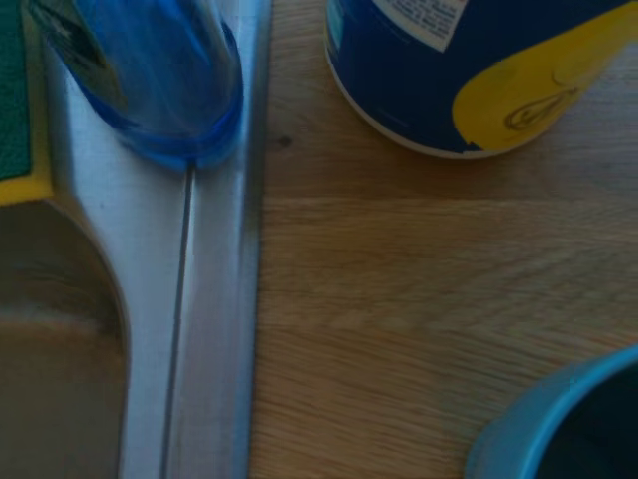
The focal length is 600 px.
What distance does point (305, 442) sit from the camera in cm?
21.2

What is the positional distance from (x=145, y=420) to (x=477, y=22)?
6.50 inches

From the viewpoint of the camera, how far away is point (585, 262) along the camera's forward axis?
0.232m

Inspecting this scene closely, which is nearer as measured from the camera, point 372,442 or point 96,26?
point 96,26

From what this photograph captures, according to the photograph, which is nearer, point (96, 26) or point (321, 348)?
point (96, 26)

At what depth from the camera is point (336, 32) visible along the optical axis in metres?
0.206

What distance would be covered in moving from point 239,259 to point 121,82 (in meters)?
0.077

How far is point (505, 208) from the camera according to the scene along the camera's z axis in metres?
0.236

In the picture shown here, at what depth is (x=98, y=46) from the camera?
0.516 ft

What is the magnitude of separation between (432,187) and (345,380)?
83mm

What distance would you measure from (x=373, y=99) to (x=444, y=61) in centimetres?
4.6

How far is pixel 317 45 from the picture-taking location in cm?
25.0

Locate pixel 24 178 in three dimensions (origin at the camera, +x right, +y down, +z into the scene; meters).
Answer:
(-0.105, -0.022, 0.208)

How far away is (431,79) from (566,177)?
9.0 cm

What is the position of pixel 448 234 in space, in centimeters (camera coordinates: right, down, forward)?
(4.7, -0.3, 23.3)

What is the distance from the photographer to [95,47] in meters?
0.158

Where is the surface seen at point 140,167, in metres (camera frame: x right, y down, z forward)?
(-0.072, -0.029, 0.231)

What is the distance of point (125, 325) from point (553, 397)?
0.152m

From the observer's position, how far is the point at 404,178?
9.36 inches

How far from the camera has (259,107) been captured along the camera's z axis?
0.239 meters
